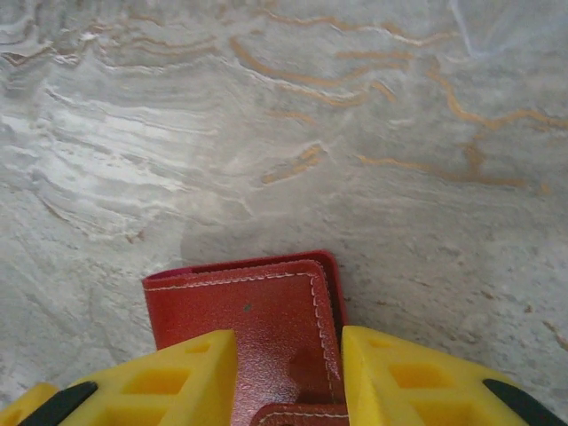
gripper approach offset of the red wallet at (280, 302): 1.5 centimetres.
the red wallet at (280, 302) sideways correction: Left 0.2 centimetres.
